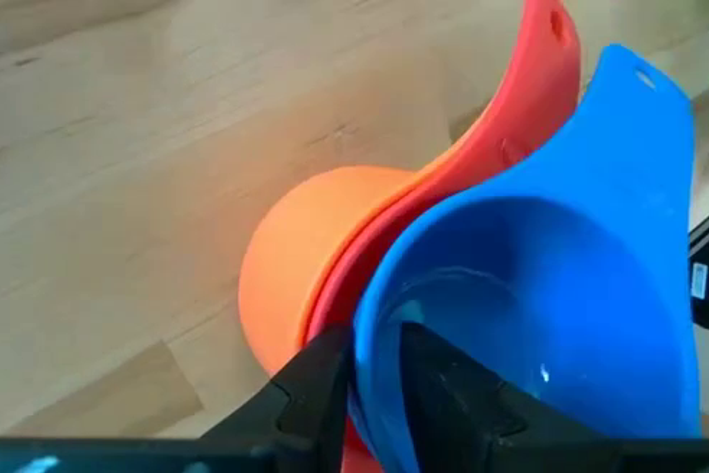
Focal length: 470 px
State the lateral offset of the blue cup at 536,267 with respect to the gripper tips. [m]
Right 0.046 meters
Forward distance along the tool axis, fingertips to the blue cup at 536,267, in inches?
About 1.0 inches
